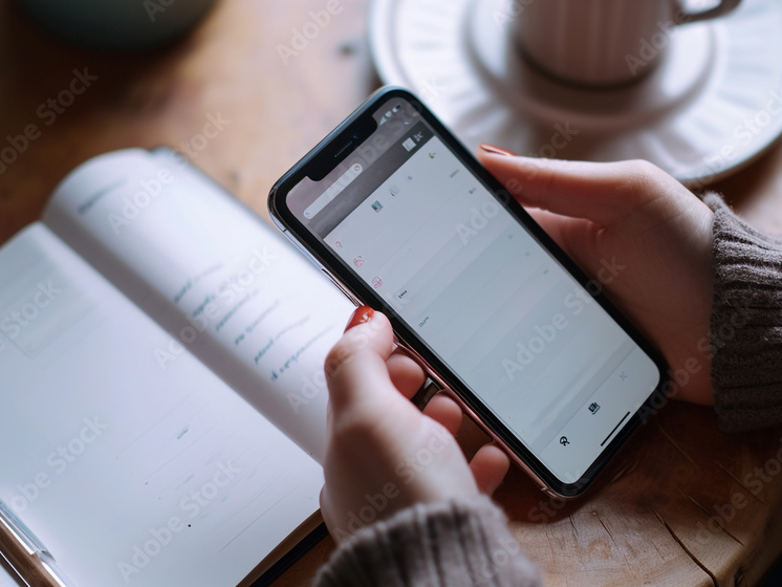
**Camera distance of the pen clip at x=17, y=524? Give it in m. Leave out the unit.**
0.327

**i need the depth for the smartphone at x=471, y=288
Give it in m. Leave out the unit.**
0.355

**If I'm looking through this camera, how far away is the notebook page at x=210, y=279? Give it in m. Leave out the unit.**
0.368

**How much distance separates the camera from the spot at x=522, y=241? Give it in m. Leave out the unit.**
0.365

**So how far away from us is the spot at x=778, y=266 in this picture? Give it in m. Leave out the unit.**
0.349

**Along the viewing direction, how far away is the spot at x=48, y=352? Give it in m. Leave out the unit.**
0.359

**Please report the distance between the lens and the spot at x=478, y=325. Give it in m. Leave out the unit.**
0.353

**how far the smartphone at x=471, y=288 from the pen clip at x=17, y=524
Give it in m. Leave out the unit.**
0.174

